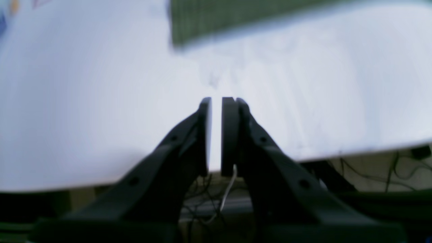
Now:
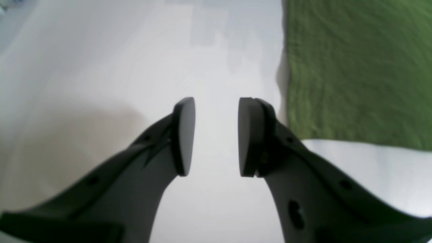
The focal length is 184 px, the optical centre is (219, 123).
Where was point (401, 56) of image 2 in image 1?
out of view
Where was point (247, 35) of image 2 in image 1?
out of view
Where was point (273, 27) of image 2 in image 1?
out of view
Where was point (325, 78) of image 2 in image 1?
out of view
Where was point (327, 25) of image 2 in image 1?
out of view
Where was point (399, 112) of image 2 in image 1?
out of view
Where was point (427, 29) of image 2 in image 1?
out of view
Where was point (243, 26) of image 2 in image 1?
out of view
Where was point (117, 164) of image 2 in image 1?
on the gripper
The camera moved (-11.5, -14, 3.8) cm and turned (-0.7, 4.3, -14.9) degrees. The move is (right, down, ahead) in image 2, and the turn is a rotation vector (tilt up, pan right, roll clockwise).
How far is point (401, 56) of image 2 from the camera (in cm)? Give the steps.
In image 1: out of view, so can't triangulate
Depth by eye ≈ 21.3 cm
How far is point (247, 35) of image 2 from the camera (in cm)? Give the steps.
In image 1: out of view, so can't triangulate
Depth by eye ≈ 23.9 cm
